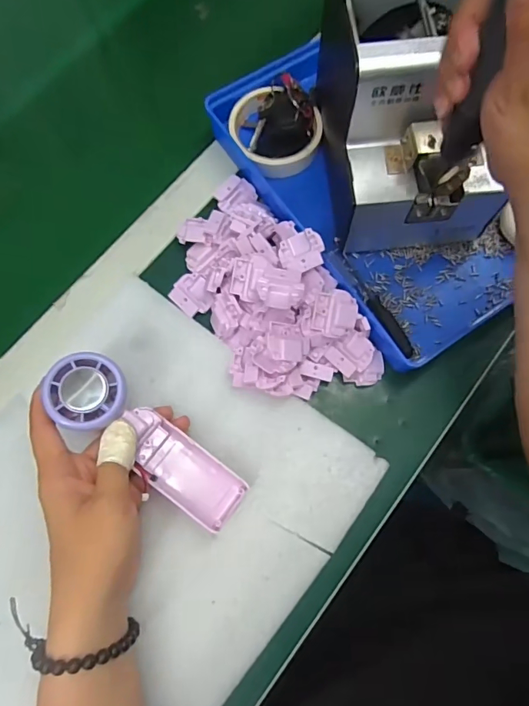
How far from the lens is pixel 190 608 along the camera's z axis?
13.69 inches

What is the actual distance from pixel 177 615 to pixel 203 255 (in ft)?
0.968

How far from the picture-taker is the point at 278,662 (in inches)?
13.38

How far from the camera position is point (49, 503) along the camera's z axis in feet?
0.997

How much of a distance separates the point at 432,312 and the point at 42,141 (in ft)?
1.607

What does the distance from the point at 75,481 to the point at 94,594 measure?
7.1cm

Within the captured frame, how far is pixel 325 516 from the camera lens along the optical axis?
1.196 ft

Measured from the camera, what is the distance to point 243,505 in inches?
14.44

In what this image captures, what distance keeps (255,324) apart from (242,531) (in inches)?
6.47

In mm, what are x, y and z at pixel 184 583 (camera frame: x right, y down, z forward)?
(-60, 174, 353)

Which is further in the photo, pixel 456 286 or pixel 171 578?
pixel 456 286

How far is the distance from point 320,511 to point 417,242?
0.827 feet

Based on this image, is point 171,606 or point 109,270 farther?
point 109,270

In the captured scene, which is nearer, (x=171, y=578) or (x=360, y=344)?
(x=171, y=578)

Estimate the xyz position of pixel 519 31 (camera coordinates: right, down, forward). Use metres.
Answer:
(0.112, -0.141, 0.204)

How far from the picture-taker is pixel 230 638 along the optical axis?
34.2 cm

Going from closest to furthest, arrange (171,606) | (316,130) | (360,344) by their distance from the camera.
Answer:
(171,606) → (360,344) → (316,130)

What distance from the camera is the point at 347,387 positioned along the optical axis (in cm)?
39.9

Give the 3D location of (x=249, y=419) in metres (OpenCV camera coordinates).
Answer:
(-0.012, 0.054, 0.381)

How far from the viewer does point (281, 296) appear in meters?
0.377

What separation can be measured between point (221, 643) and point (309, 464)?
14.5 cm

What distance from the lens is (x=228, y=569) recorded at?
0.356 metres

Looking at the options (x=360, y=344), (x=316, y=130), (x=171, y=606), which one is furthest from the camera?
(x=316, y=130)
